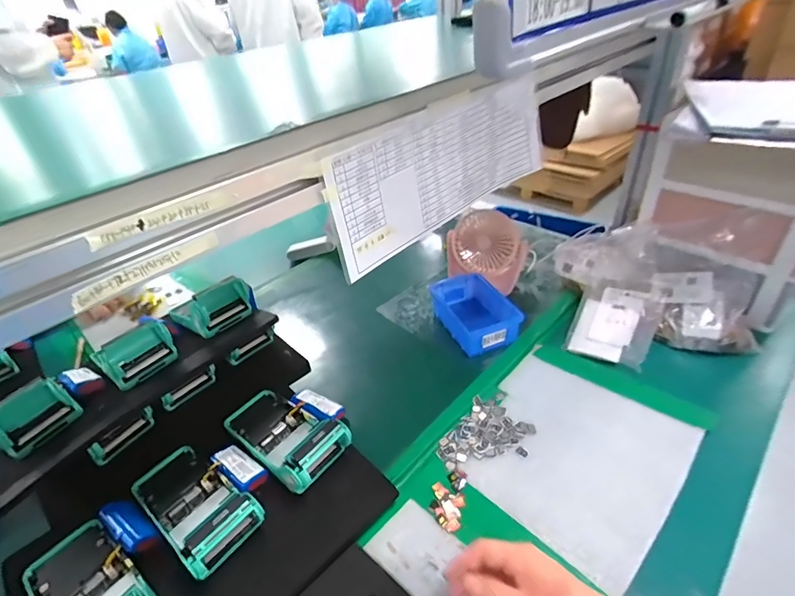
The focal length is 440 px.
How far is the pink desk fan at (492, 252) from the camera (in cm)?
77.3
